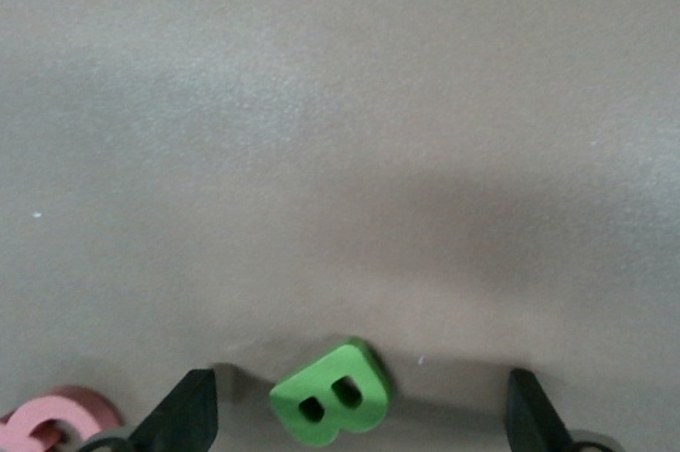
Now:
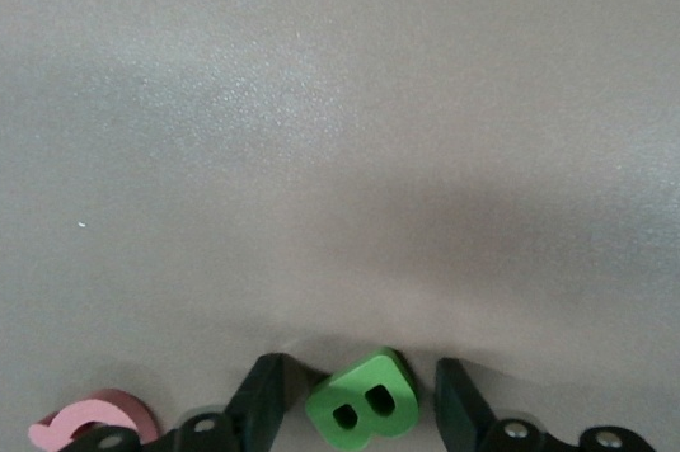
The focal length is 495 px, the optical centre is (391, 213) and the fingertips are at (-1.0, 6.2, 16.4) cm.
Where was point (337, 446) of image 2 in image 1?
[304, 440]
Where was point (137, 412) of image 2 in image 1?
[99, 408]
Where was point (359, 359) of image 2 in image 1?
[325, 350]
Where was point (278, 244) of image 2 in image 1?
[240, 231]
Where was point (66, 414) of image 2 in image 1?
[24, 412]
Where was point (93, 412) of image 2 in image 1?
[52, 408]
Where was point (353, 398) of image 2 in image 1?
[318, 390]
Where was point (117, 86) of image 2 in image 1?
[69, 70]
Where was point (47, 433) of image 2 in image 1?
[5, 432]
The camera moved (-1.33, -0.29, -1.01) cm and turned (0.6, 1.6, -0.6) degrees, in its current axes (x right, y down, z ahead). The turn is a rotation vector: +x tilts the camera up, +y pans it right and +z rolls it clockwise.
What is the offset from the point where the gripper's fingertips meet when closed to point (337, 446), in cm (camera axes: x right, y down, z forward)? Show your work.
Match in image 1: (304, 440)
Lens distortion: small
Without the rotation = (304, 440) rotated by (-0.6, -1.6, 0.6) degrees = (287, 447)
Parallax in x = 287 - 337 = -50 px
Pixels from centre = 287 - 391 = -104 px
Depth = (focal length × move right - pixels from centre × move ahead) / parallax = (495 × (-1.33) - (-104) × (-1.01)) / (-50) = (-658.35 - 105.04) / (-50) = -763.39 / (-50) = 15.3 cm
Right of the camera = (x - centre x) × depth / focal length = (337 - 391) × 15.3 / 495 = -1.7 cm
Down from the camera = (y - centre y) × depth / focal length = (446 - 213) × 15.3 / 495 = 7.2 cm
Offset = (right, down, depth) - fingertips = (-1.7, 7.2, 15.3) - (-1.0, 6.2, 16.4) = (-0.7, 1.0, -1.1) cm
Between the fingers? yes
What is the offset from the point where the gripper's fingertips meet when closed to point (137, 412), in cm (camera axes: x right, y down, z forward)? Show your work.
Match in image 1: (99, 408)
Lens distortion: small
Without the rotation = (99, 408) rotated by (-0.6, -1.6, 0.6) degrees = (77, 414)
Parallax in x = 77 - 137 = -60 px
Pixels from centre = 77 - 391 = -314 px
Depth = (focal length × move right - pixels from centre × move ahead) / parallax = (495 × (-1.33) - (-314) × (-1.01)) / (-60) = (-658.35 - 317.14) / (-60) = -975.49 / (-60) = 16.3 cm
Right of the camera = (x - centre x) × depth / focal length = (137 - 391) × 16.3 / 495 = -8.4 cm
Down from the camera = (y - centre y) × depth / focal length = (412 - 213) × 16.3 / 495 = 6.6 cm
Offset = (right, down, depth) - fingertips = (-8.4, 6.6, 16.3) - (-1.0, 6.2, 16.4) = (-7.4, 0.4, -0.1) cm
Between the fingers? no
